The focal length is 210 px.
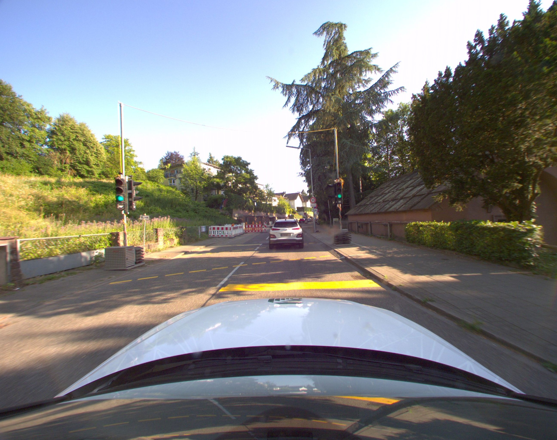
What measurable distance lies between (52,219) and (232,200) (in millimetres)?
23913

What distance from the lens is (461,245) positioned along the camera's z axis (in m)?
6.80

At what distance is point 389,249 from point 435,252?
5.24 ft

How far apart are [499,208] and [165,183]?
56.3 metres

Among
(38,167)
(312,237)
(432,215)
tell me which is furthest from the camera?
(38,167)

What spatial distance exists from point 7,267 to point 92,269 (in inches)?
83.5

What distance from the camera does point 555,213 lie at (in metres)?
10.7

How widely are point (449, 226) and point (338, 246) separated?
4.53 m

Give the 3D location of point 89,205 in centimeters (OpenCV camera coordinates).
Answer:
(-1753, -120, 1897)

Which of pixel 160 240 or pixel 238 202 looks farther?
pixel 238 202

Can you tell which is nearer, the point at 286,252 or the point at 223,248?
the point at 286,252

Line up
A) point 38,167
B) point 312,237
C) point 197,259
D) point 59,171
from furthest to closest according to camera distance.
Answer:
point 59,171
point 38,167
point 312,237
point 197,259

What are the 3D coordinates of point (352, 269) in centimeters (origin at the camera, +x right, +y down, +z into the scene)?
(211, 150, 625)

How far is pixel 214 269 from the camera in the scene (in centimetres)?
689

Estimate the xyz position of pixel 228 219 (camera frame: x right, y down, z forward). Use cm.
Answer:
(-913, 13, 3552)

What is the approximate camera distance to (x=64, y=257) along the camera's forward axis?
7.22m

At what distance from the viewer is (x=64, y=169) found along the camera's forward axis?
3971 centimetres

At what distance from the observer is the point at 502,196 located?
646 cm

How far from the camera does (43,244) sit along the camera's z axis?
748 centimetres

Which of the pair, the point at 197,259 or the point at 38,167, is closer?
the point at 197,259

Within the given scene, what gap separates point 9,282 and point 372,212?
17648mm

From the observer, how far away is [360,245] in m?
10.2

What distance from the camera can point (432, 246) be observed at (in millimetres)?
8159
